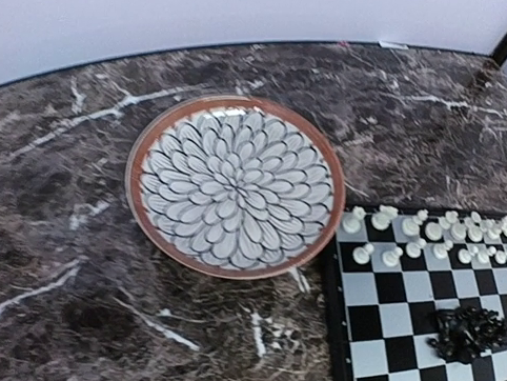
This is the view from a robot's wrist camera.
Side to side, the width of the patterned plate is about 20 centimetres.
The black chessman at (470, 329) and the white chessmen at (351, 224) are 16 centimetres apart.
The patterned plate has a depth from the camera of 36 centimetres.
